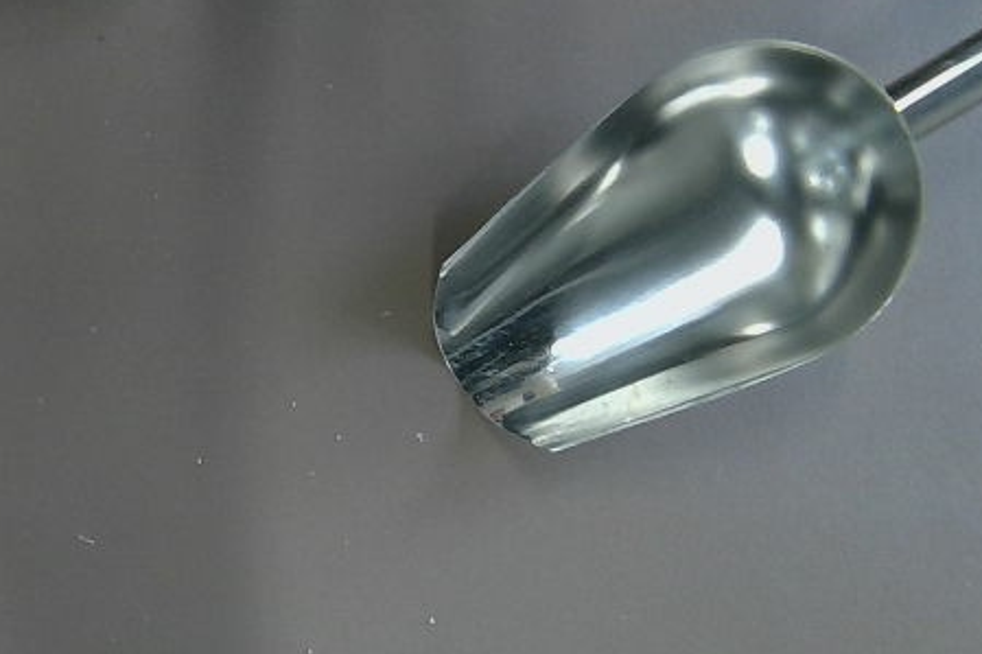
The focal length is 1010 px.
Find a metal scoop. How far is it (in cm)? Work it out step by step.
Position in the image: (681, 241)
Edges: (680, 67), (845, 338)
Apparent size = √((845 − 680)² + (338 − 67)²) = 317 px
Real size ≈ 9.6 cm
Distance = focal length × real size / apparent size = 1010 × 9.6 / 317 = 30.6 cm
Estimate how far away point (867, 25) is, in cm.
33.3
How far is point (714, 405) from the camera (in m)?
0.340
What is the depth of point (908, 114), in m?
0.295
